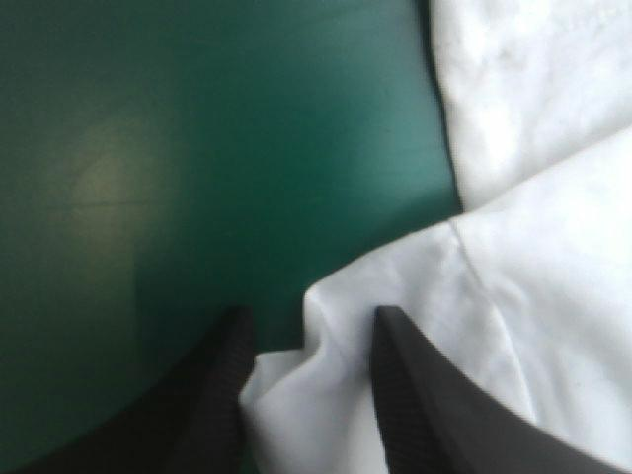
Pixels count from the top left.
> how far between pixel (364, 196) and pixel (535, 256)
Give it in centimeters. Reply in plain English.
The segment joining pixel (364, 196) and pixel (535, 256) has a length of 4.1 cm.
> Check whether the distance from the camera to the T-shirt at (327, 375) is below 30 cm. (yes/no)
Yes
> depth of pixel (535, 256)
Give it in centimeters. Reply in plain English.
Pixel (535, 256) has a depth from the camera of 11.2 cm.
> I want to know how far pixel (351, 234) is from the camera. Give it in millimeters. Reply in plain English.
Measured from the camera, pixel (351, 234) is 112 mm away.
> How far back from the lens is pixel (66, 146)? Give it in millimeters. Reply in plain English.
From where the picture was taken, pixel (66, 146) is about 105 mm away.
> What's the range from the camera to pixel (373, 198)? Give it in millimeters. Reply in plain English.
The camera sees pixel (373, 198) at a depth of 109 mm.
